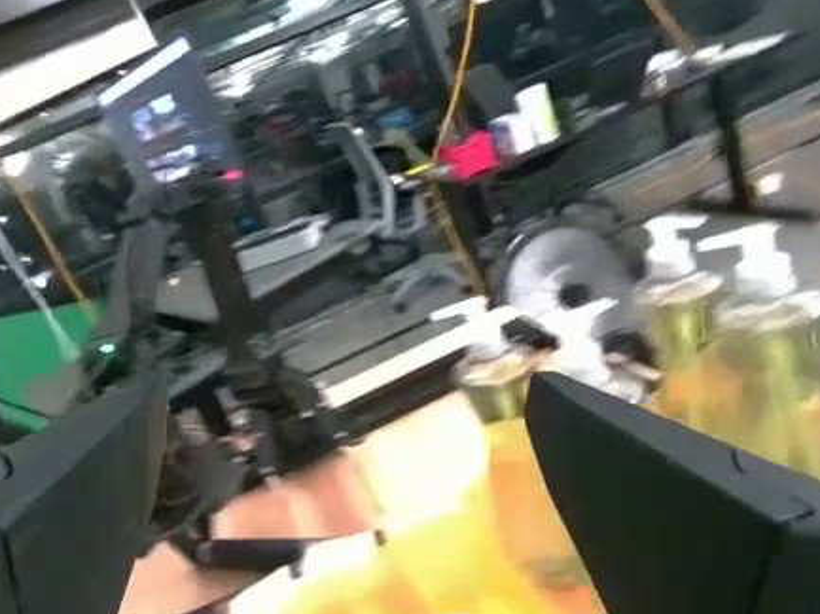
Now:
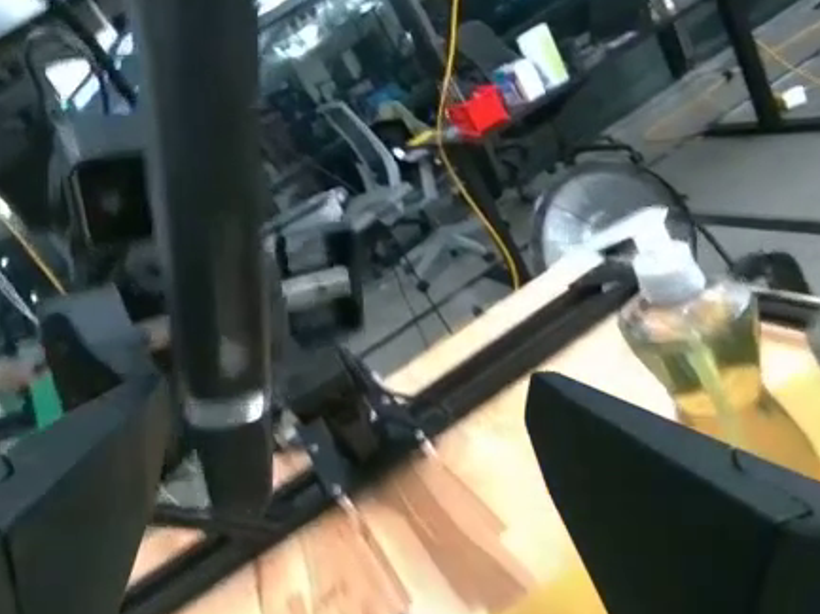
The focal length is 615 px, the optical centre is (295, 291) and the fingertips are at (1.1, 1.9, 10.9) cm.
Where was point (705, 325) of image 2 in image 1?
[506, 378]
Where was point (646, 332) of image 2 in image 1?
[471, 378]
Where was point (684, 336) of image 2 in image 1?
[493, 383]
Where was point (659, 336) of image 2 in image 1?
[479, 382]
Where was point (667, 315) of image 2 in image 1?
[485, 367]
